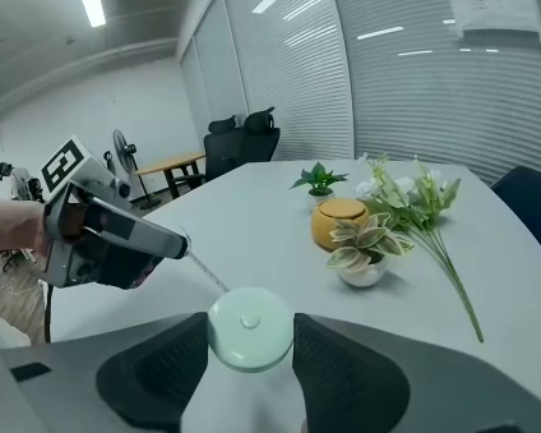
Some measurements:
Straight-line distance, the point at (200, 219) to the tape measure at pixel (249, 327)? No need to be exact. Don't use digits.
Forty-three centimetres.
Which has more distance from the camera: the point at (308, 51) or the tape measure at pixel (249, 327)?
The point at (308, 51).
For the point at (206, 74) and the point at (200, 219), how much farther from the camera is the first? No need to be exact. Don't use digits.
One hundred sixty-seven centimetres.
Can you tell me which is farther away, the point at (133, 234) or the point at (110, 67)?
The point at (110, 67).
